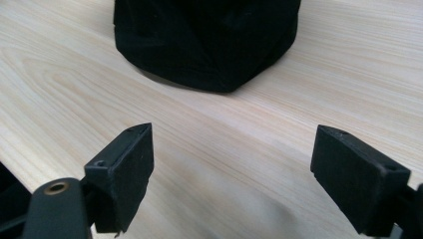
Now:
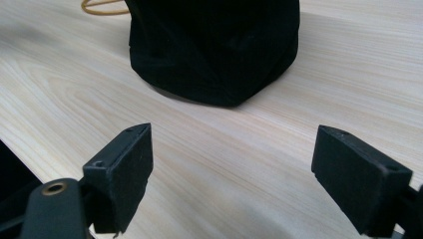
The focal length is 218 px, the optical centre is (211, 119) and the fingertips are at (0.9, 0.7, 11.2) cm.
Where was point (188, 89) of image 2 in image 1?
[178, 72]
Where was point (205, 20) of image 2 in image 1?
out of view
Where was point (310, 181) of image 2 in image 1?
[309, 173]
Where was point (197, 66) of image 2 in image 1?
[187, 46]
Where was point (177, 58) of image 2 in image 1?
[165, 37]
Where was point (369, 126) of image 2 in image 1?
[370, 115]
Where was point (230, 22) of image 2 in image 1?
out of view
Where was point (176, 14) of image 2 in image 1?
out of view
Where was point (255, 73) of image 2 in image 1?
[252, 56]
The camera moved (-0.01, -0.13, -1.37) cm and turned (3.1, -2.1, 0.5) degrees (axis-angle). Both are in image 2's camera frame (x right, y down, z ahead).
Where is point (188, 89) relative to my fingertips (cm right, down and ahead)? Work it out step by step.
In image 1: (178, 72)
Lens distortion: small
Corrected for the turn = (178, 72) rotated by (-3.1, 2.1, -0.5) degrees = (186, 85)
Parallax in y = 85 - 89 = -4 px, too small to triangulate
Depth by eye ≈ 19.3 cm
Right of the camera = (x - centre x) · depth / focal length = (188 - 211) · 19.3 / 218 = -2.0 cm
Down from the camera = (y - centre y) · depth / focal length = (89 - 119) · 19.3 / 218 = -2.7 cm
From the fingertips = (right, down, depth) - fingertips = (-2.0, -2.7, 19.3) - (0.9, 0.7, 11.2) = (-2.9, -3.4, 8.1) cm
If I closed now, would that point be between the fingertips? no
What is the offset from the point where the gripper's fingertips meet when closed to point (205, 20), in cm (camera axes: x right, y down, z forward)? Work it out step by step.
In image 1: out of view, so can't triangulate
Depth by eye ≈ 14.4 cm
Right of the camera = (x - centre x) · depth / focal length = (205 - 211) · 14.4 / 218 = -0.4 cm
Down from the camera = (y - centre y) · depth / focal length = (20 - 119) · 14.4 / 218 = -6.5 cm
From the fingertips = (right, down, depth) - fingertips = (-0.4, -6.5, 14.4) - (0.9, 0.7, 11.2) = (-1.3, -7.2, 3.2) cm
If I closed now, would that point be between the fingertips? no
